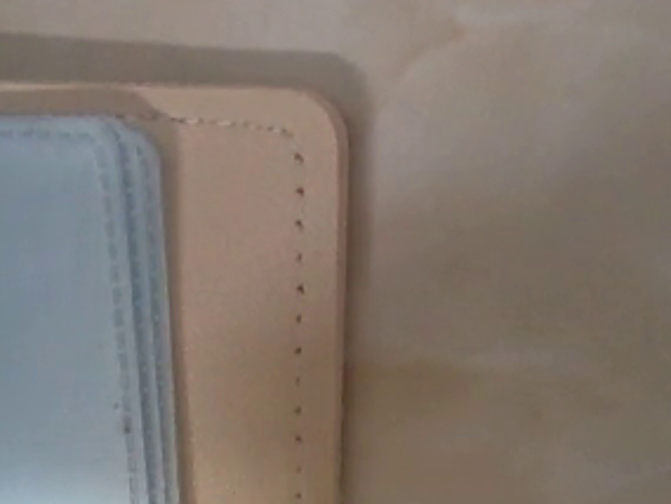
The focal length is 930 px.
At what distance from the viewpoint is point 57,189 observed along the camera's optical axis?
86mm

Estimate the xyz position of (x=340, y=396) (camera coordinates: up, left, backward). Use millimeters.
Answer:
(-14, 0, -88)

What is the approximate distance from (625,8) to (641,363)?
1.13 inches

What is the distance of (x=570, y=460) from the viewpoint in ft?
0.27

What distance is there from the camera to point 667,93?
0.239ft

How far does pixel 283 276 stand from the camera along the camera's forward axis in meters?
0.09

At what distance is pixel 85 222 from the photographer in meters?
0.09

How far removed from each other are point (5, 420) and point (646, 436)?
6.2cm

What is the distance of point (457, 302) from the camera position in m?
0.08

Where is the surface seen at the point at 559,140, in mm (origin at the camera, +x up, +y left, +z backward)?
(9, -18, -76)

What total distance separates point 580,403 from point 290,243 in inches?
1.15

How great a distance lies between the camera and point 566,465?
0.08 m

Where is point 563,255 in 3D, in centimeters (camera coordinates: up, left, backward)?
(0.0, -1.9, -7.8)

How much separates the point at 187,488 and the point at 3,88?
0.146 ft

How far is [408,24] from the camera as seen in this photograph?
0.08m

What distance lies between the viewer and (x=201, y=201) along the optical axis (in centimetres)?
8.8
